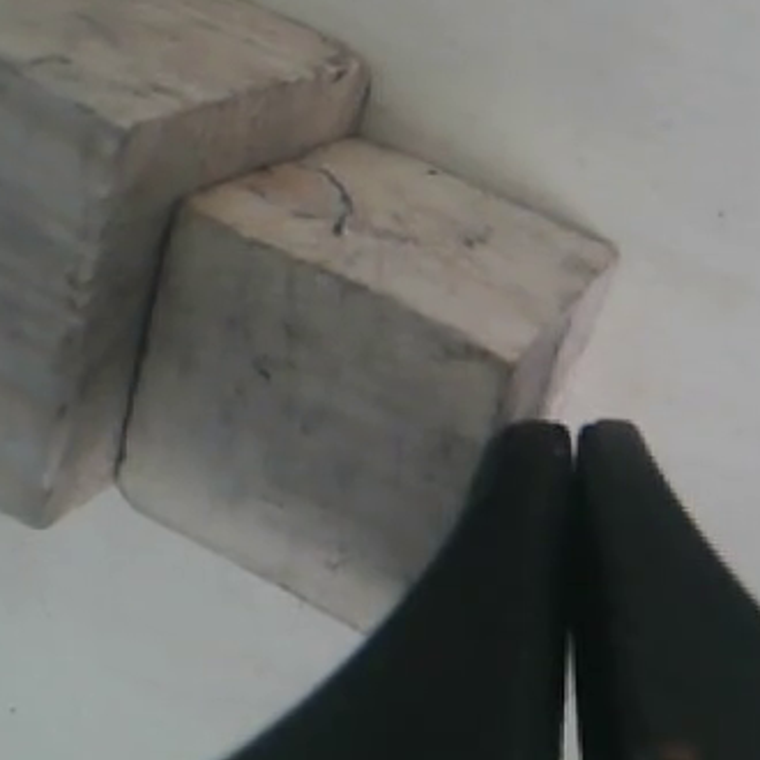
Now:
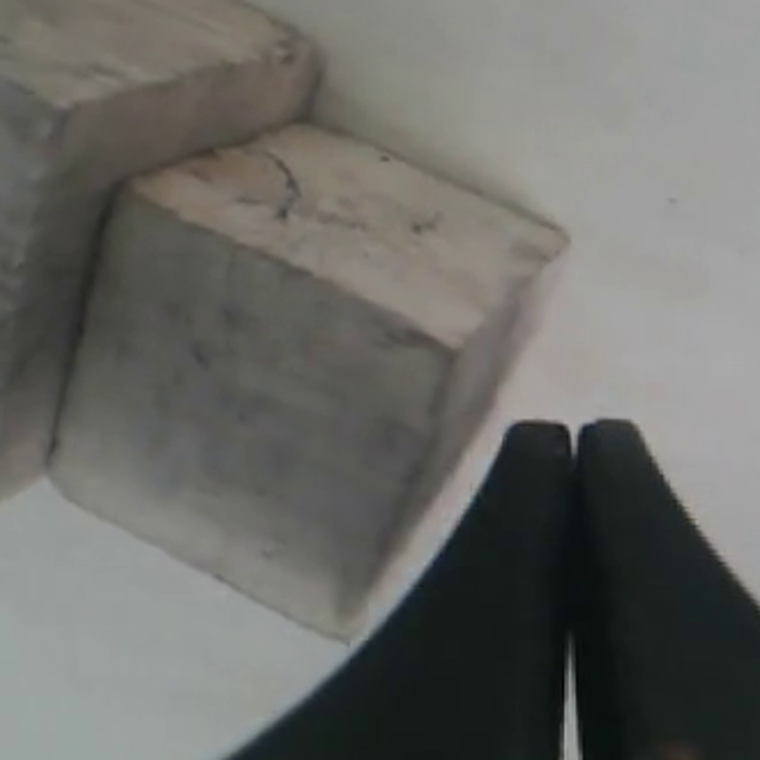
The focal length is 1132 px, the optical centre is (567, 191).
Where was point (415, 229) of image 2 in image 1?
[467, 243]
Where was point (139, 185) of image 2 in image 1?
[197, 201]
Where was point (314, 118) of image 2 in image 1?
[364, 133]
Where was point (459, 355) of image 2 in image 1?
[515, 369]
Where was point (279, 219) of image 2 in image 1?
[335, 234]
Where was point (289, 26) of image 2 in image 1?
[338, 43]
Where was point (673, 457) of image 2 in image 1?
[725, 465]
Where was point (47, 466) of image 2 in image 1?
[115, 476]
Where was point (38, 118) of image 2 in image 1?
[100, 137]
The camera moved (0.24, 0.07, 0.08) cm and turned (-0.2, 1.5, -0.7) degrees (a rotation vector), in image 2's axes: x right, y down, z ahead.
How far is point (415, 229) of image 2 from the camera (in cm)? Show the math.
Same point in image 1: (467, 243)
Lens distortion: small
Without the rotation = (467, 243) rotated by (0.2, -1.5, 0.7) degrees = (436, 238)
Parallax in x = 436 - 415 = 21 px
Pixels from centre = 436 - 567 = -131 px
Depth = (focal length · move right - pixels from centre · move ahead) / parallax = (1132 · 0.24 - (-131) · 0.08) / 21 = (271.68 - (-10.48)) / 21 = 282.16 / 21 = 13.4 cm
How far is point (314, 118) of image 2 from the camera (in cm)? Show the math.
Same point in image 1: (364, 133)
Lens distortion: small
Without the rotation = (364, 133) rotated by (0.2, -1.5, 0.7) degrees = (334, 126)
Parallax in x = 334 - 314 = 20 px
Pixels from centre = 334 - 567 = -233 px
Depth = (focal length · move right - pixels from centre · move ahead) / parallax = (1132 · 0.24 - (-233) · 0.08) / 20 = (271.68 - (-18.64)) / 20 = 290.32 / 20 = 14.5 cm
